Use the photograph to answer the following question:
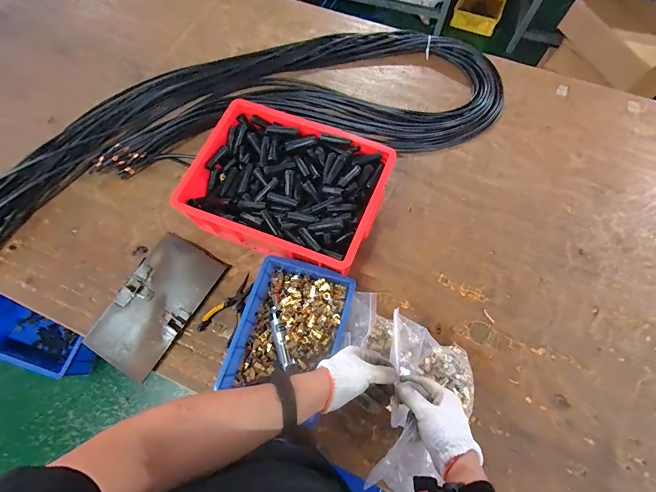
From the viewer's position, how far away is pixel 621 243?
78.9 centimetres

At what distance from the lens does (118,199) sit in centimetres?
82.5

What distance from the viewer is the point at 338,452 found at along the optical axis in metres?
0.64

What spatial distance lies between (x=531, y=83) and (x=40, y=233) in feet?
4.67

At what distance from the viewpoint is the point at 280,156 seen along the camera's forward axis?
736 mm

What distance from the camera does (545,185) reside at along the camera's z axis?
2.783 ft

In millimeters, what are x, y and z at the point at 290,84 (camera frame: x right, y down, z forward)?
(-117, -501, 979)

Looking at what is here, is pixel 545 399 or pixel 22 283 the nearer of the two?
pixel 545 399

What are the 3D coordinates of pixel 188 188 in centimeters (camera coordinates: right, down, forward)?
(-30.6, -12.6, 69.5)

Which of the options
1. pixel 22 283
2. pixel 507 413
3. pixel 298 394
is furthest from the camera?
pixel 22 283

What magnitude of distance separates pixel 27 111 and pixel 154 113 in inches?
14.44

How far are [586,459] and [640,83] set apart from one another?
168.2 centimetres

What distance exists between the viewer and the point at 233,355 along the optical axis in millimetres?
636

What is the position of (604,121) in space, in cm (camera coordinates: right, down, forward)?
(78.9, -35.6, 90.9)

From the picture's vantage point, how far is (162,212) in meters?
0.82

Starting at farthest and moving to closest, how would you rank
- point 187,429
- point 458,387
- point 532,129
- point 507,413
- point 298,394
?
point 532,129
point 507,413
point 458,387
point 298,394
point 187,429

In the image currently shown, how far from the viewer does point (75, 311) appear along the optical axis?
2.443 feet

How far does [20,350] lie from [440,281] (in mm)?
1840

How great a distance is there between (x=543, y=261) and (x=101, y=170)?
1.17m

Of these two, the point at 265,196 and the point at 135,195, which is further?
the point at 135,195

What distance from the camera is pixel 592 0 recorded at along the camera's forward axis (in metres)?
1.51

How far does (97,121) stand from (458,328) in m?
1.10

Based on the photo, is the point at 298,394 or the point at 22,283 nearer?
the point at 298,394
